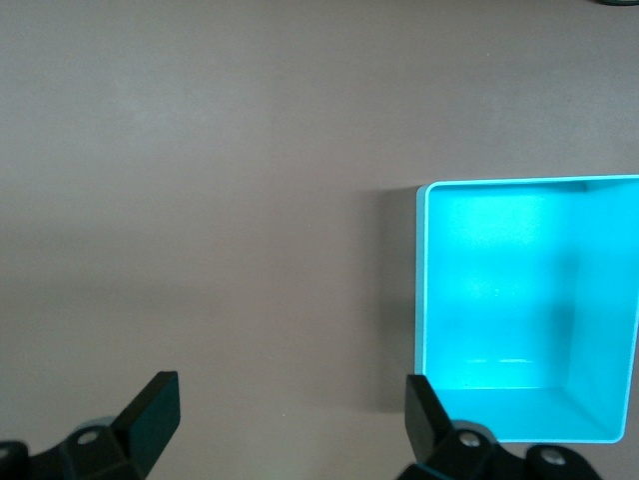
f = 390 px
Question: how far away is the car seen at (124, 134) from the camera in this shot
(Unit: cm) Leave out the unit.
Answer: car not visible

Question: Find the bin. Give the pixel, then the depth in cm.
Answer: (421, 281), 45.5 centimeters

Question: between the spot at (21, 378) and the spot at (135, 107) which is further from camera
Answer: spot at (21, 378)

